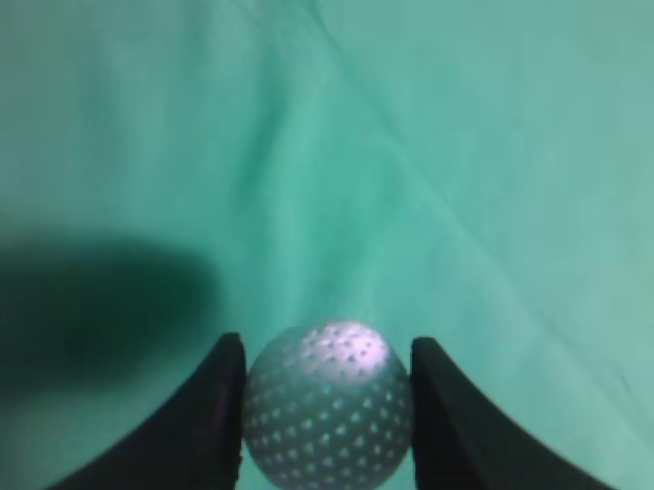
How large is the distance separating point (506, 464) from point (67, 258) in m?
0.22

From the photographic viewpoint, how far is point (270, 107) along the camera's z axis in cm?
22.8

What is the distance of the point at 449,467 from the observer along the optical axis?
0.08 metres

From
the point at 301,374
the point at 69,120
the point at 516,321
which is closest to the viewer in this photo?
the point at 301,374

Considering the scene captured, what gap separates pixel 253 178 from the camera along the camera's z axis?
227 mm

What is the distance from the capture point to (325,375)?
9.9 cm

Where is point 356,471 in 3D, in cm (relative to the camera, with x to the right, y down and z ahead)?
(0.5, 4.7, 9.7)

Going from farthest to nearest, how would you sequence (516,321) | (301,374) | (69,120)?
1. (69,120)
2. (516,321)
3. (301,374)

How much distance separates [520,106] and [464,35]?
4.0 cm

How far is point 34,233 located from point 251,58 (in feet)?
0.42

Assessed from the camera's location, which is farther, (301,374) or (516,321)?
(516,321)

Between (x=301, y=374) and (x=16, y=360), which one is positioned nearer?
(x=301, y=374)

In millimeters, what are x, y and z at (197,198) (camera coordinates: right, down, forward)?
(-60, -13, 229)

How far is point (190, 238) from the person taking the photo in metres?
0.23

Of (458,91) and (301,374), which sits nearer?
(301,374)

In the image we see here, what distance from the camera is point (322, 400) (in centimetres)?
9.7

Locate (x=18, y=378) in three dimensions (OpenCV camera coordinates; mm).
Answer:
(-142, 69, 231)

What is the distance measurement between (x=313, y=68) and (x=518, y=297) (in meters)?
0.14

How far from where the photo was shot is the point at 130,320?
0.23m

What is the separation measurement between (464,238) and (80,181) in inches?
6.97

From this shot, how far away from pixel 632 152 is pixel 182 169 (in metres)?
0.20

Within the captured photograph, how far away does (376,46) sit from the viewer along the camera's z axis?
0.23 meters

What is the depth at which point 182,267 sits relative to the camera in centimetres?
22.8
